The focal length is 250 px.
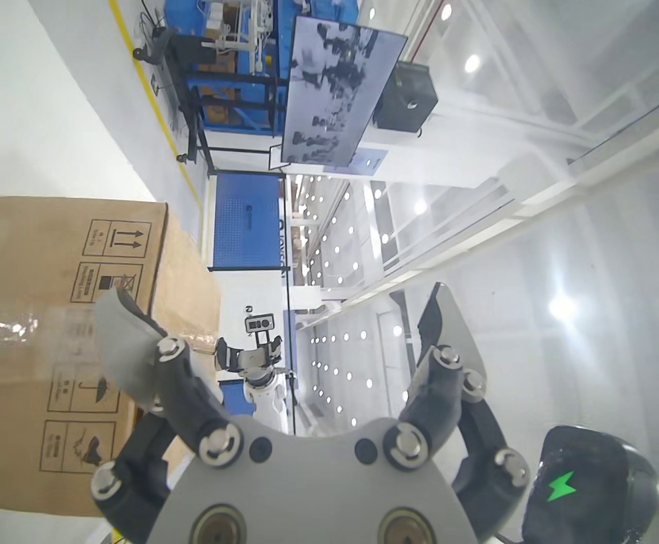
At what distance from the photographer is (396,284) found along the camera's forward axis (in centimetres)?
607.2

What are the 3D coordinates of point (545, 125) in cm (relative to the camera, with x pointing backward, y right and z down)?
(-341.1, 347.2, -226.7)

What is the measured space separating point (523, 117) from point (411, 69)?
2.034 meters

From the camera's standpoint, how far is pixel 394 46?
164.2 centimetres

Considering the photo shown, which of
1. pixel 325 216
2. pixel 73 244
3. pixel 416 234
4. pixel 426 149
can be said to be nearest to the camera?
pixel 73 244

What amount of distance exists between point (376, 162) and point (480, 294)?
3254 mm

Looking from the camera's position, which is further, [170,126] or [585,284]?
[585,284]

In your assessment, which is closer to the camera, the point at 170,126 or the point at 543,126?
the point at 170,126

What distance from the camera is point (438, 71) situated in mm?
3960

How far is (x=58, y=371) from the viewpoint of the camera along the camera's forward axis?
0.158 metres

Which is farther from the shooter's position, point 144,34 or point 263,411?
point 144,34

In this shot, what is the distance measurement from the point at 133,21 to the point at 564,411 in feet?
21.905

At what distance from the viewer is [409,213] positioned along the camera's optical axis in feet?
17.993

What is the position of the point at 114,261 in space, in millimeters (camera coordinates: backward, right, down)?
(-189, -159, -12)

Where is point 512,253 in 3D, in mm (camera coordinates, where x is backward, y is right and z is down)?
(-4340, 3578, -410)

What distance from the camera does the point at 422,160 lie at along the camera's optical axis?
3.617 metres

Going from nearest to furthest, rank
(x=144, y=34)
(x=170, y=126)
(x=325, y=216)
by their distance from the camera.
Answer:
1. (x=144, y=34)
2. (x=170, y=126)
3. (x=325, y=216)

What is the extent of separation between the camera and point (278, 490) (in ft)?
0.161

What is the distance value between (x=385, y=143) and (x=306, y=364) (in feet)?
19.977

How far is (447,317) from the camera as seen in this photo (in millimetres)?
98

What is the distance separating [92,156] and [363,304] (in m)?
6.668

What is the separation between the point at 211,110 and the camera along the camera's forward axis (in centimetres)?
261.8

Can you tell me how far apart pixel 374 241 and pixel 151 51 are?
5.071 meters
